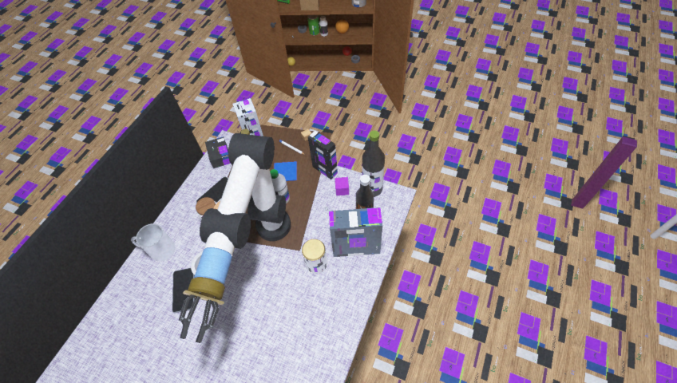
Input: Camera-to-bottle near (374, 163) range?
a) 1.34 m b) 0.57 m c) 2.05 m d) 0.87 m
Output: a)
Input: Give an estimate of the distance between the mug near (151, 238) and the block near (342, 186).
a) 0.68 m b) 1.22 m
Output: a)
Input: Is the distance from the camera to the block near (342, 186) greater than the distance to pixel (311, 259)?
a) Yes b) No
Output: a)
Input: Say the depth of the mug near (151, 238).
a) 1.40 m b) 0.68 m
Output: a)
Input: Say the depth of pixel (145, 359).
a) 1.22 m b) 2.16 m
Output: a)
